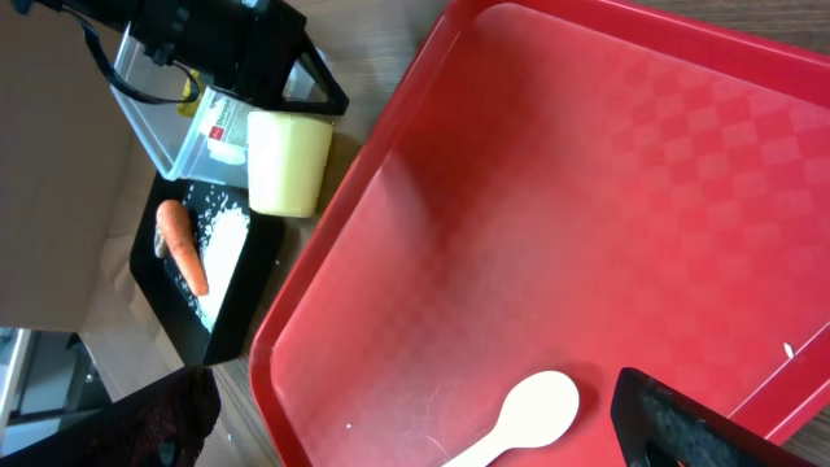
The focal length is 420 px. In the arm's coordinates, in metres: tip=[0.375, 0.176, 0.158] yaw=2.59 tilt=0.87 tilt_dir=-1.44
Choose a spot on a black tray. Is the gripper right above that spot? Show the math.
Black tray: at (240, 300)
Going straight down, the gripper lands at: (595, 349)
Offset right in the picture ≈ -0.328 m
Offset up in the picture ≈ 0.031 m
Picture right, in the arm's axes = (cos(yaw), sin(yaw)) = (cos(2.59), sin(2.59)) = (-0.852, 0.524)
Picture up, in the arm's axes = (-sin(yaw), cos(yaw)) = (-0.524, -0.852)
Move = offset right · picture right + offset up · picture up = -0.328 · (-0.852, 0.524) + 0.031 · (-0.524, -0.852) = (0.263, -0.198) m
New position = tip + move = (0.375, 0.176) + (0.263, -0.198) = (0.638, -0.022) m
Length of the move = √(0.263² + (-0.198)²) = 0.329 m
Lined up (within 0.02 m)? 0.329 ≥ 0.02, so no
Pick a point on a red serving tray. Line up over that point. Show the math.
Red serving tray: at (575, 227)
Going straight down, the gripper lands at: (595, 349)
Offset right in the picture ≈ -0.006 m
Offset up in the picture ≈ 0.067 m
Picture right, in the arm's axes = (cos(yaw), sin(yaw)) = (cos(2.59), sin(2.59)) = (-0.852, 0.524)
Picture up, in the arm's axes = (-sin(yaw), cos(yaw)) = (-0.524, -0.852)
Move = offset right · picture right + offset up · picture up = -0.006 · (-0.852, 0.524) + 0.067 · (-0.524, -0.852) = (-0.030, -0.060) m
New position = tip + move = (0.375, 0.176) + (-0.030, -0.060) = (0.345, 0.116) m
Length of the move = √((-0.030)² + (-0.060)²) = 0.067 m
Lined up before moving (within 0.02 m)? 0.067 ≥ 0.02, so no
